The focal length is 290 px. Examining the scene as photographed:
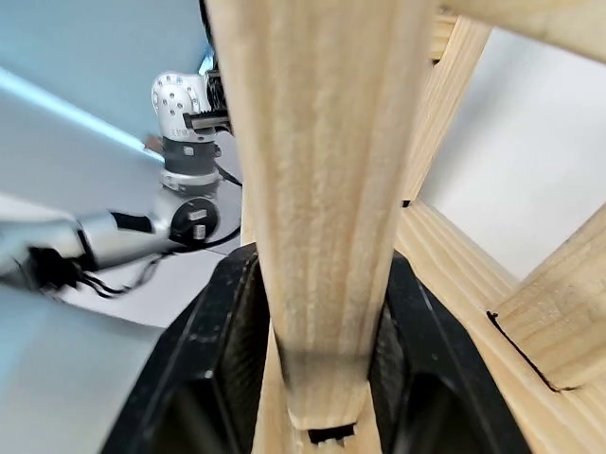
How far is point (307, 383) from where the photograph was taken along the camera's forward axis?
76 millimetres

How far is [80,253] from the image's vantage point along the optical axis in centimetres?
32.0

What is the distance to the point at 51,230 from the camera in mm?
309

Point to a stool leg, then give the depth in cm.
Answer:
[318,190], 5.1 cm

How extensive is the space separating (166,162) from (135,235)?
9.8 cm

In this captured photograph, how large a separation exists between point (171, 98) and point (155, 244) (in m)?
0.177

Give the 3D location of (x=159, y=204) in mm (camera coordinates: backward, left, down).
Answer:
(-375, 193, -43)

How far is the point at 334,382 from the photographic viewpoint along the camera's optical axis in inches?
2.96

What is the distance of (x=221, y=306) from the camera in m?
0.061

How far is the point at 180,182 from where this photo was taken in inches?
14.27

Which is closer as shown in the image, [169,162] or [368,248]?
[368,248]

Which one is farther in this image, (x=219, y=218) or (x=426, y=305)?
(x=219, y=218)

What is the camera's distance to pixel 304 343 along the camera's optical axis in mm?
66

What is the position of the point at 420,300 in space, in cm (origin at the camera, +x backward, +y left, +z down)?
(-6.2, -2.4, 1.4)

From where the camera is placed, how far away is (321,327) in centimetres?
6.4

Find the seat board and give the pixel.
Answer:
(463, 302)

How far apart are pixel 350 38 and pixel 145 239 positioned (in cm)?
38.5
